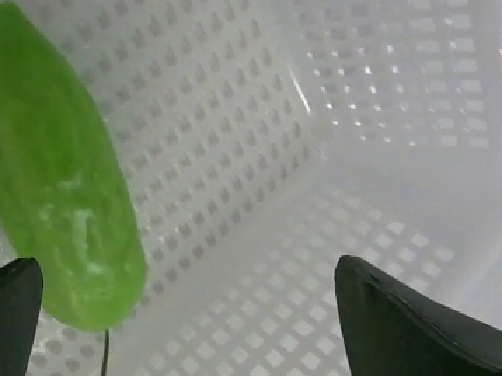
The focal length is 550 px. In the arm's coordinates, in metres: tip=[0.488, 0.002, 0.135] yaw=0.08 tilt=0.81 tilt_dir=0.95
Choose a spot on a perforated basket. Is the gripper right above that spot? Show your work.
Perforated basket: at (400, 34)
Spot straight below the gripper: (100, 220)
Offset right in the image ≈ 0.147 m
Offset up in the image ≈ 0.062 m
Image right, in the arm's axes = (cos(yaw), sin(yaw)) = (cos(0.08), sin(0.08)) = (0.997, 0.080)
Image up, in the arm's axes = (-sin(yaw), cos(yaw)) = (-0.080, 0.997)
Move = offset right × image right + offset up × image up = 0.147 × (0.997, 0.080) + 0.062 × (-0.080, 0.997) = (0.142, 0.074) m
Goal = tip + move = (0.488, 0.002) + (0.142, 0.074) = (0.630, 0.076) m
Length of the move = √(0.142² + 0.074²) = 0.160 m
Lined up (within 0.02 m)? 0.160 ≥ 0.02, so no
